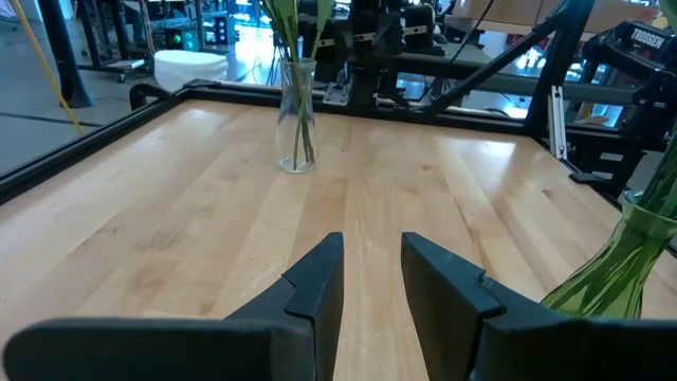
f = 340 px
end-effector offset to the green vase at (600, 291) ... Right by 16.4 centimetres, down by 8.5 centimetres and forward by 9.7 centimetres
